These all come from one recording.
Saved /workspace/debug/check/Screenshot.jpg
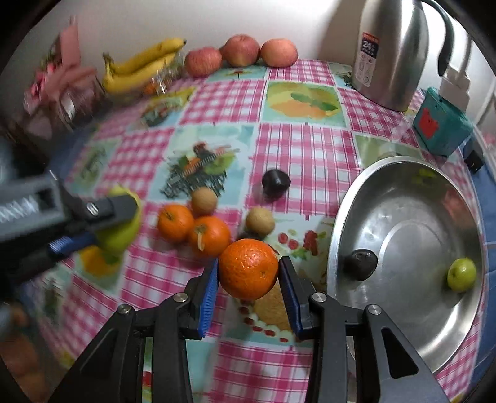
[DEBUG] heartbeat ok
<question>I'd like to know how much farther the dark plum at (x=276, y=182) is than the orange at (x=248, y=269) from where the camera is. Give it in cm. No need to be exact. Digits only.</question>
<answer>6</answer>
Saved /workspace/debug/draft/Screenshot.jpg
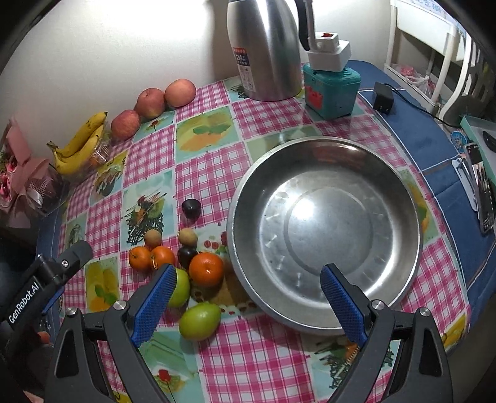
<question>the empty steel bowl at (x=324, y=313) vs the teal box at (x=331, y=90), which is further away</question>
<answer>teal box</answer>
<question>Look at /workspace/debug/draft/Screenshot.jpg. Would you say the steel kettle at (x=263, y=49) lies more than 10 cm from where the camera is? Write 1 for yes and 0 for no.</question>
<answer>1</answer>
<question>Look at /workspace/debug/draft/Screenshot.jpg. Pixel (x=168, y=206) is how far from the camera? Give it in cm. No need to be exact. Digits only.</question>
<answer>27</answer>
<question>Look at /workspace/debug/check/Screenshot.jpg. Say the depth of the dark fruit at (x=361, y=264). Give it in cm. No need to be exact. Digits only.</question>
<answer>13</answer>
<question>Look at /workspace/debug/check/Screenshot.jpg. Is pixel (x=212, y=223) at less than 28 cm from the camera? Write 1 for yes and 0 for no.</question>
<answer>1</answer>
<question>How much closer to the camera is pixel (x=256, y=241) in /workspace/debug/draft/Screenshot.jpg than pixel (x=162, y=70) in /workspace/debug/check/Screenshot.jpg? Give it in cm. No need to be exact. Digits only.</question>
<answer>5</answer>
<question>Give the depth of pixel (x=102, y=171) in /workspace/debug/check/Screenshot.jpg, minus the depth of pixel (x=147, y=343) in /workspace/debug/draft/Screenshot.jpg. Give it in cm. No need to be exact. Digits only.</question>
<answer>5</answer>
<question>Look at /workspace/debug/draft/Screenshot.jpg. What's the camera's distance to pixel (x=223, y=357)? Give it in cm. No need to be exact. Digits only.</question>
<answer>17</answer>
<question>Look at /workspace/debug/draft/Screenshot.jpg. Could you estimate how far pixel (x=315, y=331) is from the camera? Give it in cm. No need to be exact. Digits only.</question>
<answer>15</answer>
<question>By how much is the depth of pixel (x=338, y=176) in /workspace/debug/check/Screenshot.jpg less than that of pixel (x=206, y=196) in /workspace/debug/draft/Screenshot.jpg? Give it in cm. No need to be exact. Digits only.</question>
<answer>8</answer>
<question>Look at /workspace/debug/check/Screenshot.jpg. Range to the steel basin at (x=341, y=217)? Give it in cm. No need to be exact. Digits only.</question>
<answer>13</answer>
